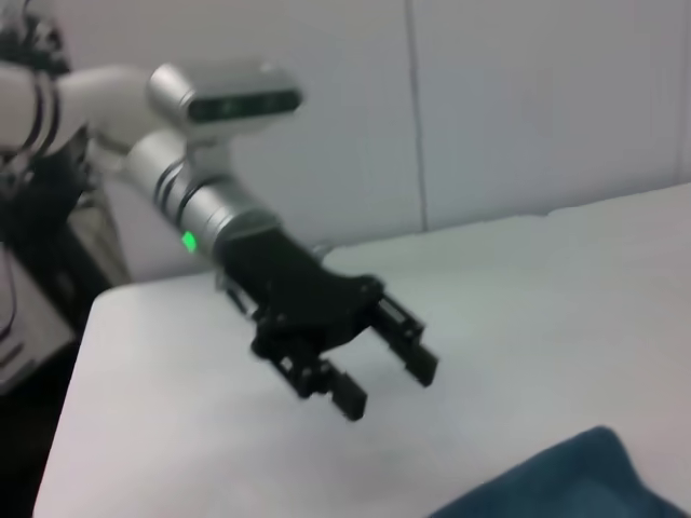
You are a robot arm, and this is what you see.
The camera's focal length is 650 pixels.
What is the depth value of the point at (486, 399) (centimetres)?
52.7

What is the depth value of the point at (190, 433) (centimetres)?
53.4

What is the depth value of the point at (384, 302) (centimetres)?
41.3

What is the depth value of the point at (491, 144) (centimetres)?
86.9

What is the depth value of the point at (567, 489) (centimetres)?
41.6

What is the depth value of the point at (315, 432) (centimetres)?
51.4

Give me the range from the camera to the point at (170, 210). Give it in centimetres.
44.7

